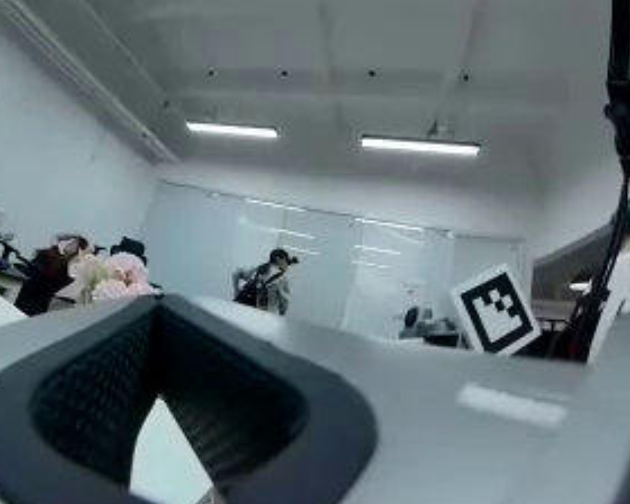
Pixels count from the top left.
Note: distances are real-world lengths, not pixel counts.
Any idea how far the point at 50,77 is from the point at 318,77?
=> 348.9 cm
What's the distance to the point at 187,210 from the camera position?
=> 514.9 cm
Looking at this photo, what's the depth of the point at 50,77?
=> 276.3 cm
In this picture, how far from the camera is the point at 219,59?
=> 394.6 cm
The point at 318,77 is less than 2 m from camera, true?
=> no
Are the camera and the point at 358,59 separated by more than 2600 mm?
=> yes
